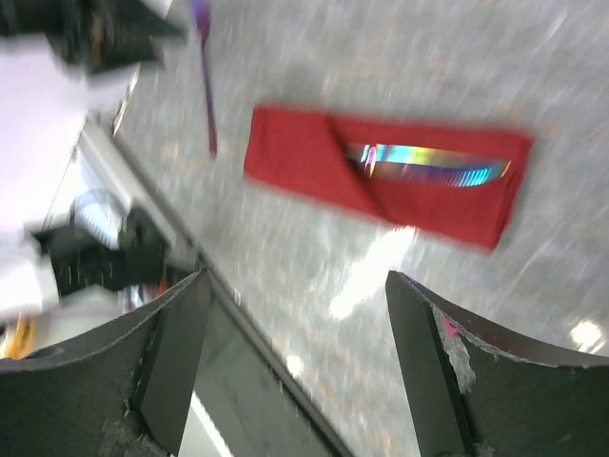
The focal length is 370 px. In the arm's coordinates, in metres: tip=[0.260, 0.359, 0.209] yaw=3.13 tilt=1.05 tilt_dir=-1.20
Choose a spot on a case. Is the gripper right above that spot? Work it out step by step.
Case: pixel (314, 162)
Going straight down, the gripper lands at: (426, 267)
Offset right in the picture ≈ -0.090 m
Offset up in the picture ≈ 0.097 m
Picture right, in the arm's axes = (cos(yaw), sin(yaw)) = (cos(3.13), sin(3.13)) = (-1.000, 0.012)
Picture up, in the arm's axes = (-sin(yaw), cos(yaw)) = (-0.012, -1.000)
Move = offset right × picture right + offset up × picture up = -0.090 × (-1.000, 0.012) + 0.097 × (-0.012, -1.000) = (0.089, -0.098) m
Goal = tip + move = (0.260, 0.359) + (0.089, -0.098) = (0.349, 0.261) m
Distance to move = √(0.089² + (-0.098)²) = 0.132 m
Lined up (within 0.02 m)? 0.132 ≥ 0.02, so no
